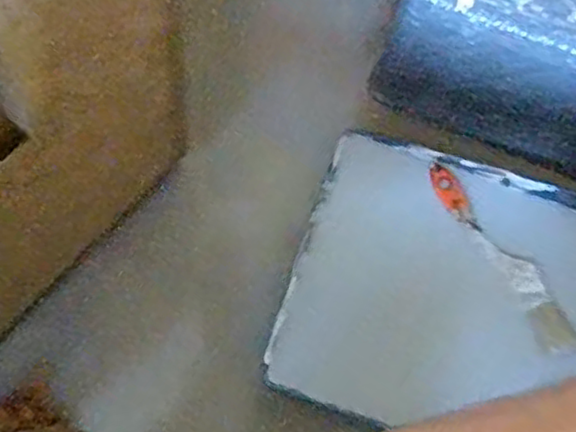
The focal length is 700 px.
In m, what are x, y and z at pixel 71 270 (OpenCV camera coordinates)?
(-0.218, 0.054, 0.687)

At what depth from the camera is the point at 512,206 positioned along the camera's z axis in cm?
72.0

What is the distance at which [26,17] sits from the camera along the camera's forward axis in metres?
0.36

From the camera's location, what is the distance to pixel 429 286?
71.3cm

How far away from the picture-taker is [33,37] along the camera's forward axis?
14.90 inches

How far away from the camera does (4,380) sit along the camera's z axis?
0.66 meters

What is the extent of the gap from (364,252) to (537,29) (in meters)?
0.26

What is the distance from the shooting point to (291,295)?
0.68 meters

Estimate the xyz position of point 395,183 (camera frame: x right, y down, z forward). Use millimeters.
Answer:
(108, -34, 716)

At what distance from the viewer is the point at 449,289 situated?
2.333 ft

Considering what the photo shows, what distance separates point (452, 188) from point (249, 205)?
0.21 m

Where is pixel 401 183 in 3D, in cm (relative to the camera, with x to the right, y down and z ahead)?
(11.4, -3.4, 71.7)

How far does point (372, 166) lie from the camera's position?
0.71 meters

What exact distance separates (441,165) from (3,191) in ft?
1.43

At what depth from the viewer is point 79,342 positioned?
0.68 m

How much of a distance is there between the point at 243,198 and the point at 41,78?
375mm

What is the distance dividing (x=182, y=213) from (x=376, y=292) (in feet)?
0.70

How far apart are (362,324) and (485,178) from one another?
0.638ft
